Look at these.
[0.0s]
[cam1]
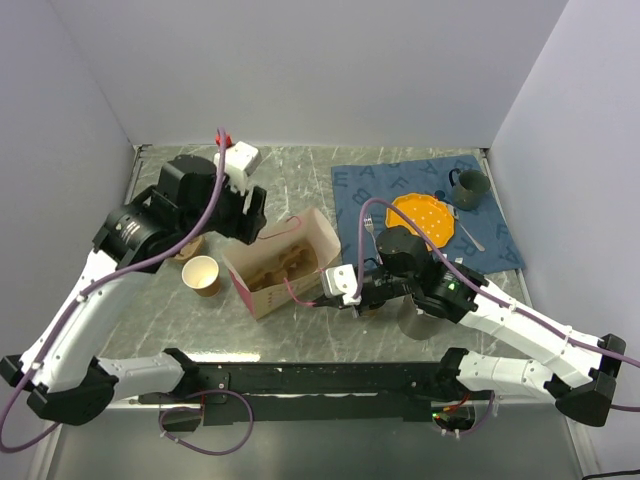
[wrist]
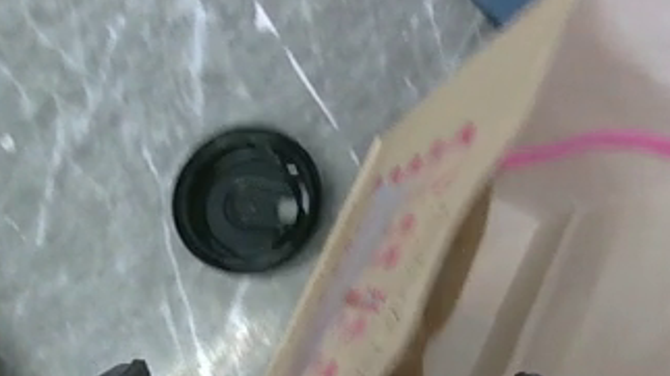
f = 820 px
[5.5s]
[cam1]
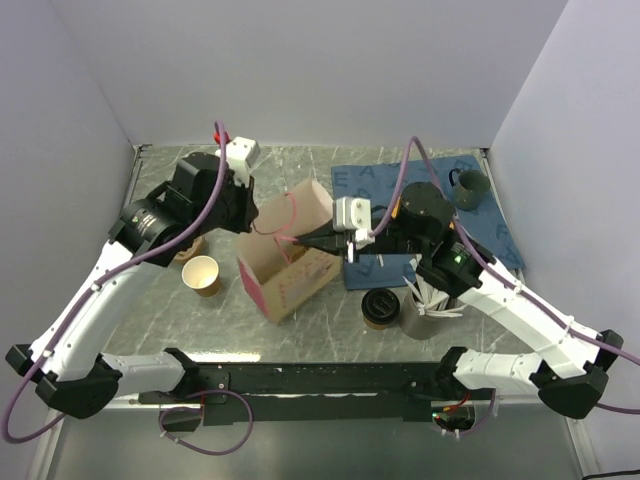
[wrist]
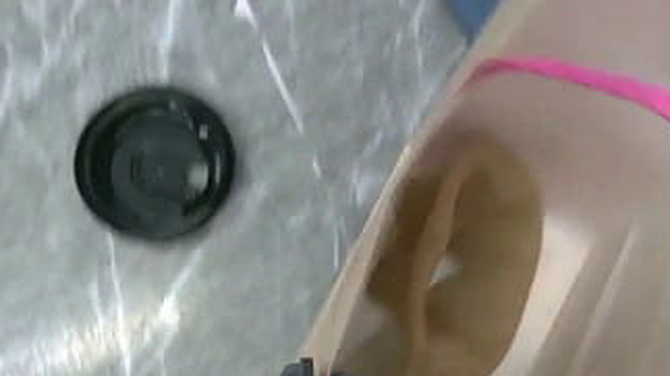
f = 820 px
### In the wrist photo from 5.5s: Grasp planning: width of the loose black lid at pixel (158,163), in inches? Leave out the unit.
3.5

